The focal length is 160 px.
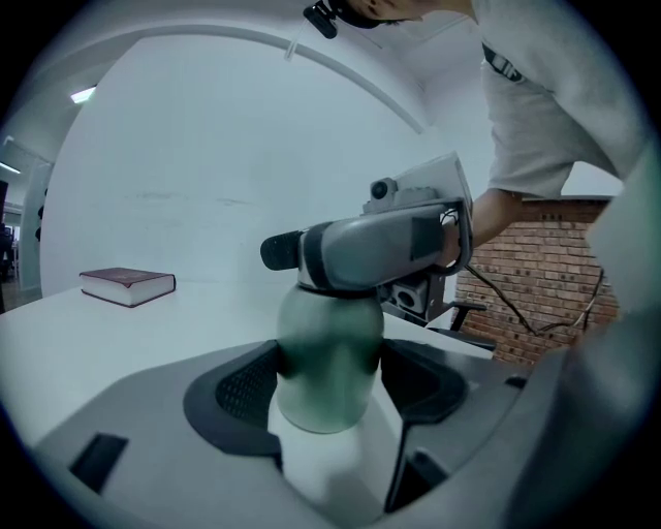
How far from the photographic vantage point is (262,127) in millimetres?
495

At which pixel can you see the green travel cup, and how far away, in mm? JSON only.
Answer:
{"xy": [328, 347], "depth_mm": 68}

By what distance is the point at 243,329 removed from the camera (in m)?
0.216

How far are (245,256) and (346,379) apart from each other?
55.4 centimetres

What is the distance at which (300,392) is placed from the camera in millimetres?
75

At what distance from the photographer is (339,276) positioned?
51mm

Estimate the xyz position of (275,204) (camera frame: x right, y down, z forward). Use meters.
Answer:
(-0.210, -0.235, 0.560)

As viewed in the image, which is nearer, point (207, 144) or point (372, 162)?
point (207, 144)

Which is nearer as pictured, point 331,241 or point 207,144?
point 331,241

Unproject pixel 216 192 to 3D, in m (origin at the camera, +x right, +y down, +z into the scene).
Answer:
(-0.399, -0.255, 0.449)

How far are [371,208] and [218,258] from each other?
53.3cm

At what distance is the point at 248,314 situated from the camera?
0.274 m

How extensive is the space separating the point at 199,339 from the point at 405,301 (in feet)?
0.848

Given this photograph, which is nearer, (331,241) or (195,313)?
(331,241)

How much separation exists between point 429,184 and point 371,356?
14.0 cm

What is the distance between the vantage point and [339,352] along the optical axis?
6.9 centimetres

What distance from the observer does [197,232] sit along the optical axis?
1.413ft

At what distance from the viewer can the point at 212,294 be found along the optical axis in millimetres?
349
